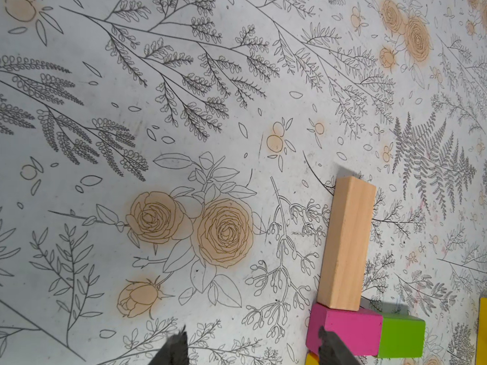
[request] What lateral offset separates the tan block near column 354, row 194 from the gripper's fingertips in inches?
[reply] Right 3.0 inches.
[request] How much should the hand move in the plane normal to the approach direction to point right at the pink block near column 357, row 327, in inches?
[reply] Right 3.1 inches, then down 2.6 inches.
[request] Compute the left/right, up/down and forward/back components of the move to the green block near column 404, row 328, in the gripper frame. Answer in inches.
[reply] Right 5.0 inches, then down 3.6 inches, then forward 3.0 inches.
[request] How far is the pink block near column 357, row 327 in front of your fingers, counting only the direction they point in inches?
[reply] 2.3 inches.
